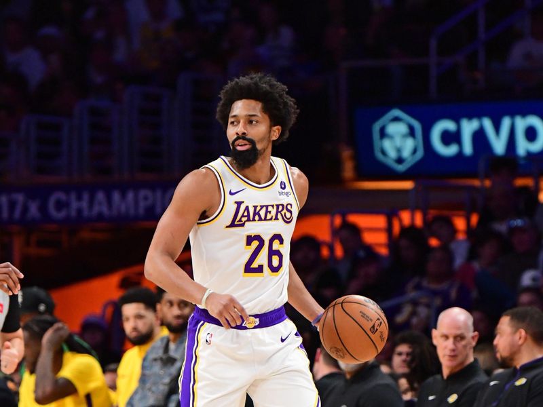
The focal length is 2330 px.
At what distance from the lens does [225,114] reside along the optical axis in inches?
415

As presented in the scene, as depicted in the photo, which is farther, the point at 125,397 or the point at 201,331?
the point at 125,397

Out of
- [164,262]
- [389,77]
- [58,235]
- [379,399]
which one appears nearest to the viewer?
[164,262]

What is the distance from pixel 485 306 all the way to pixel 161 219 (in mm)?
7852

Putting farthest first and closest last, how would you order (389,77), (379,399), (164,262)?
(389,77)
(379,399)
(164,262)

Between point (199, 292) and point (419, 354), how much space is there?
5.64 meters

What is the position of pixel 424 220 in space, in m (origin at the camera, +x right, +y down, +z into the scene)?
(1.45, 0.16, 22.02)

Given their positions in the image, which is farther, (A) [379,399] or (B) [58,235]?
(B) [58,235]

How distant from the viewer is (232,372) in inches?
393

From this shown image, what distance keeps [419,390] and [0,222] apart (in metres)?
10.8

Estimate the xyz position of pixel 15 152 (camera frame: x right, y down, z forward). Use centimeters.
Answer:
(-280, -56, 2544)

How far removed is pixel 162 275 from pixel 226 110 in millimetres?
1159

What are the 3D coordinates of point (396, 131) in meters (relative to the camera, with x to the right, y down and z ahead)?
(1.25, -0.71, 23.24)

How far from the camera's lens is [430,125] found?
23.0 meters

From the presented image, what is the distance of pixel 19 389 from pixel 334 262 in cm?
659

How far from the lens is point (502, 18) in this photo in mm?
25283

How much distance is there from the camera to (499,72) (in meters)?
23.6

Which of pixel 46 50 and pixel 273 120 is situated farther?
pixel 46 50

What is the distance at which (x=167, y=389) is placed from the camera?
13.8 metres

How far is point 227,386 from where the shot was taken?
997 centimetres

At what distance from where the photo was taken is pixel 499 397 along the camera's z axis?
42.0 ft

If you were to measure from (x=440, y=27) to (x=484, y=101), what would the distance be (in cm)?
157

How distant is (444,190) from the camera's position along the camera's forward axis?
2457 cm
